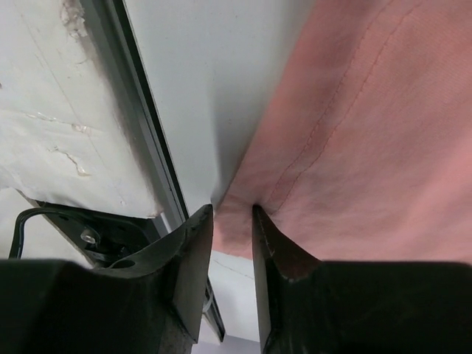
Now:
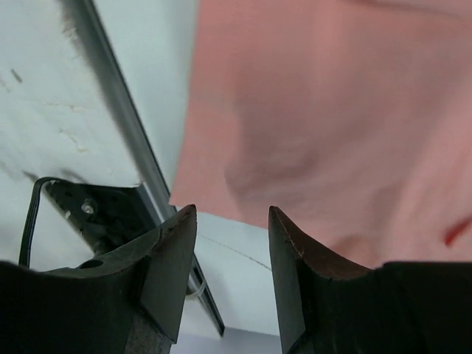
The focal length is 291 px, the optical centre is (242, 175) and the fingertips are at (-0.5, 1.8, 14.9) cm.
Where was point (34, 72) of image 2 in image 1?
[20, 78]
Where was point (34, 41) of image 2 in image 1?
[19, 34]
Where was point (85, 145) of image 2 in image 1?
[90, 170]
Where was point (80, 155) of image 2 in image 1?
[81, 180]
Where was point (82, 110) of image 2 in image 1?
[89, 131]
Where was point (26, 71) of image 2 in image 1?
[9, 75]
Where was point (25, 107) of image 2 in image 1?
[6, 118]
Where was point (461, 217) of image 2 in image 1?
out of view
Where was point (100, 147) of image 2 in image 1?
[110, 174]
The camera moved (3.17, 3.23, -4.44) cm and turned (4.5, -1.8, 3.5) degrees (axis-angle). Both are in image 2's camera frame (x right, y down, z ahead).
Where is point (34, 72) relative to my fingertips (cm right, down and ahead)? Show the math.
Match in image 1: (20, 78)
Lens distortion: small
Corrected for the turn = (20, 78) rotated by (-4.5, 1.8, -3.5) degrees = (34, 117)
Disparity in y = 117 − 72 = 45 px
Pixels from centre = 117 − 175 = -58 px
Depth = (focal length × move down − pixels from centre × move ahead) / disparity = (291 × 3.23 − (-58) × (-4.44)) / 45 = (939.93 − 257.52) / 45 = 682.41 / 45 = 15.2 cm
Right of the camera ≈ -11.0 cm
Down from the camera ≈ -5.5 cm
From the fingertips = (right, down, depth) − fingertips = (-11.0, -5.5, 15.2) − (-0.5, 1.8, 14.9) = (-10.5, -7.3, 0.3) cm
Between the fingers? no
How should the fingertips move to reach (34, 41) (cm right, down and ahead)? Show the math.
Match in image 1: (19, 34)
Lens distortion: small
Corrected for the turn = (19, 34) rotated by (-4.5, 1.8, -3.5) degrees = (33, 77)
Disparity in y = 77 − 41 = 36 px
Pixels from centre = 77 − 175 = -98 px
Depth = (focal length × move down − pixels from centre × move ahead) / disparity = (291 × 3.23 − (-98) × (-4.44)) / 36 = (939.93 − 435.12) / 36 = 504.81 / 36 = 14.0 cm
Right of the camera ≈ -10.2 cm
Down from the camera ≈ -6.5 cm
From the fingertips = (right, down, depth) − fingertips = (-10.2, -6.5, 14.0) − (-0.5, 1.8, 14.9) = (-9.7, -8.3, -0.9) cm
Between the fingers? no
